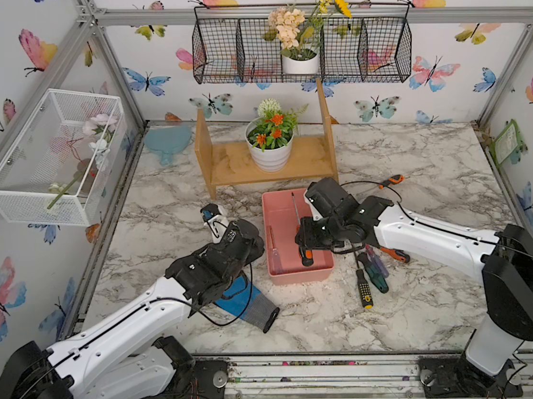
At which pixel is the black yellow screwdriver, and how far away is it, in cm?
(366, 294), 84.7 cm
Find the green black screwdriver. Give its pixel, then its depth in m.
(374, 276), 0.870 m
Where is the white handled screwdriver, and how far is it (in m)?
(276, 265), 0.906 m
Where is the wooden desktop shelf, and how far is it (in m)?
(312, 157), 1.049 m
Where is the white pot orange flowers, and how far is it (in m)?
(269, 136), 0.901 m
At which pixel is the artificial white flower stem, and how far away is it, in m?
(100, 124), 0.769 m
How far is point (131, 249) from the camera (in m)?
0.946
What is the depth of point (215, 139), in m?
1.194
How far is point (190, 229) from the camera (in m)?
0.983
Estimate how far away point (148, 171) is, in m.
1.106
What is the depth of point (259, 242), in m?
0.633
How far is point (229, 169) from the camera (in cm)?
101.8
